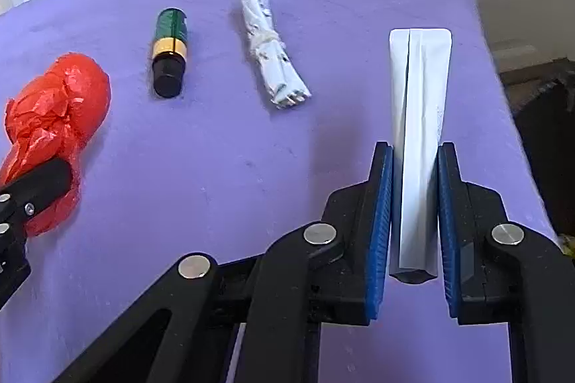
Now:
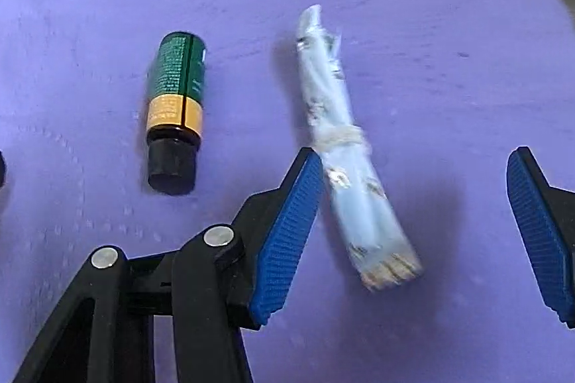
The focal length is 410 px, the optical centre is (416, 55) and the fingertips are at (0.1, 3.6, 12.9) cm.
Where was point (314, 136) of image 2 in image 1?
[251, 44]
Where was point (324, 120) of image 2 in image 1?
[256, 32]
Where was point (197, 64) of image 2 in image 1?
[181, 24]
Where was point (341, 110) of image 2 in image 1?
[266, 26]
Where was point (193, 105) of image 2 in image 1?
[180, 42]
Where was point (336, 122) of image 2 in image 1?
[262, 31]
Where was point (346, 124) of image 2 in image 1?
[268, 30]
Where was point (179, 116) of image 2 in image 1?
[171, 49]
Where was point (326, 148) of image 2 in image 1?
[256, 46]
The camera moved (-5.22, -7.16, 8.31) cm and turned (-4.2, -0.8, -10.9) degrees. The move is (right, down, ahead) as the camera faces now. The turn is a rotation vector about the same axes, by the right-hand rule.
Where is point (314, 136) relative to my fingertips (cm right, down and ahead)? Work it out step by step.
In image 1: (251, 44)
Lens distortion: small
Without the rotation = (251, 44) rotated by (4.2, 0.8, 10.9) degrees = (264, -16)
Shift in y = -16 - 136 = -152 px
Pixels from centre = -16 - 55 = -71 px
Depth = (focal length * move down - pixels from centre * move ahead) / shift = (410 * (-7.16) - (-71) * 8.31) / (-152) = (-2935.6 - (-590.01)) / (-152) = -2345.59 / (-152) = 15.4 cm
Right of the camera: about -4.0 cm
Down from the camera: about 3.2 cm
Offset = (right, down, depth) - fingertips = (-4.0, 3.2, 15.4) - (0.1, 3.6, 12.9) = (-4.1, -0.4, 2.5) cm
Between the fingers? no
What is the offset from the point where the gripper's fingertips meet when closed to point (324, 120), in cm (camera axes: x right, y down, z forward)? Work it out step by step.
In image 1: (256, 32)
Lens distortion: small
Without the rotation = (256, 32) rotated by (4.2, 0.8, 10.9) degrees = (271, -27)
Shift in y = -27 - 120 = -147 px
Pixels from centre = -27 - 55 = -82 px
Depth = (focal length * move down - pixels from centre * move ahead) / shift = (410 * (-7.16) - (-82) * 8.31) / (-147) = (-2935.6 - (-681.42)) / (-147) = -2254.18 / (-147) = 15.3 cm
Right of the camera = (x - centre x) * depth / focal length = (324 - 416) * 15.3 / 410 = -3.4 cm
Down from the camera = (y - centre y) * depth / focal length = (120 - 55) * 15.3 / 410 = 2.4 cm
Offset = (right, down, depth) - fingertips = (-3.4, 2.4, 15.3) - (0.1, 3.6, 12.9) = (-3.5, -1.2, 2.4) cm
Between the fingers? no
